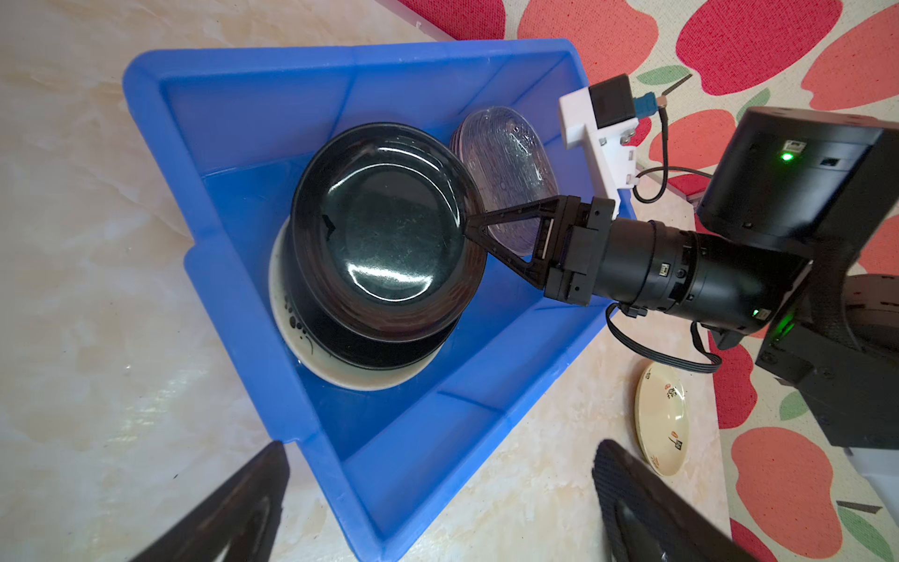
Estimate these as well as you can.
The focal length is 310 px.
Q: Horizontally in the image, is the top black plate at pixel (385, 232) on the left or the right of the plastic bin at pixel (232, 272)?
a: right
b: left
A: a
Q: With the plastic bin at pixel (232, 272) as the destination, does the top black plate at pixel (385, 232) travel closer to the camera or farther from the camera?
a: closer
b: farther
A: a
